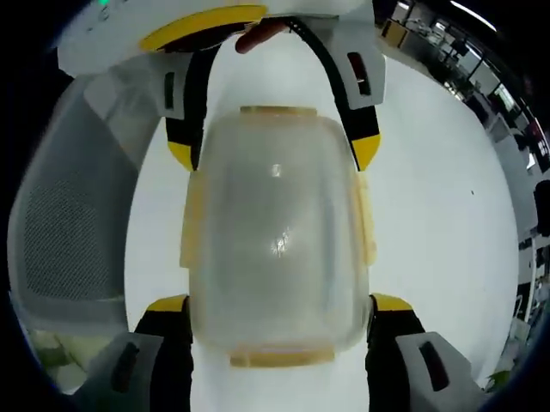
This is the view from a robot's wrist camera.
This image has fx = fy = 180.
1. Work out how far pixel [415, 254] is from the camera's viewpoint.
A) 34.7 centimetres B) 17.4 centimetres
B
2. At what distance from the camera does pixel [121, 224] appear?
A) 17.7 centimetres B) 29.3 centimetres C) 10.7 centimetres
A
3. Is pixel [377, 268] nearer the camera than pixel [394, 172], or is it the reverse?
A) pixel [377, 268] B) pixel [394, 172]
A
